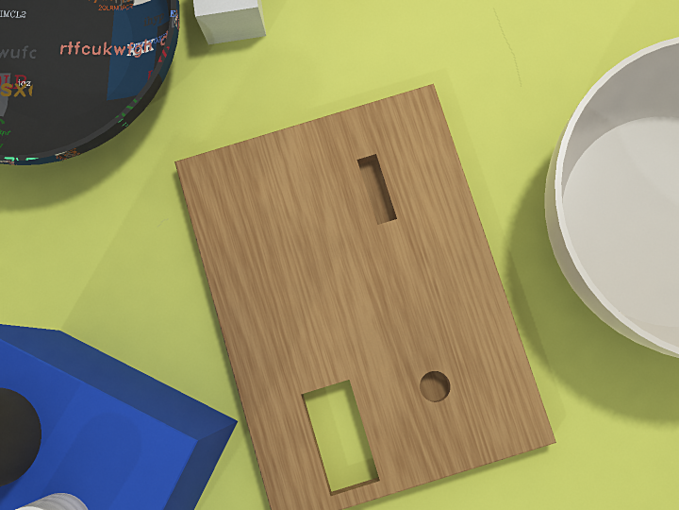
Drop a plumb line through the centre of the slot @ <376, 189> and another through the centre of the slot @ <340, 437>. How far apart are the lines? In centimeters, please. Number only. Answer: 10.7
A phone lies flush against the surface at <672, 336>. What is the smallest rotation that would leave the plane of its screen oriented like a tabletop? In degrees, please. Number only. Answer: 61
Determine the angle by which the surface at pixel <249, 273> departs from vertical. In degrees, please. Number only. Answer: 90
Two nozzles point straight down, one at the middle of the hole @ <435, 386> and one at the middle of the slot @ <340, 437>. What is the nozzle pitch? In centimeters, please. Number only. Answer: 4.5
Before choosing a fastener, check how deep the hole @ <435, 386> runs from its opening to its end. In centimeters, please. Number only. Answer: 0.8
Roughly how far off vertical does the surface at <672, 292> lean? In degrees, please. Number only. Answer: 90
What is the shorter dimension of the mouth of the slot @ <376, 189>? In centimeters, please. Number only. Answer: 0.9
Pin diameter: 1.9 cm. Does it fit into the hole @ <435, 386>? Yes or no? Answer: No
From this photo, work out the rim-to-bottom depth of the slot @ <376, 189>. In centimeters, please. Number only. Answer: 0.9
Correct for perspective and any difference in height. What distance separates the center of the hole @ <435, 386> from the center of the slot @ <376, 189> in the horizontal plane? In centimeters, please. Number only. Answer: 8.9
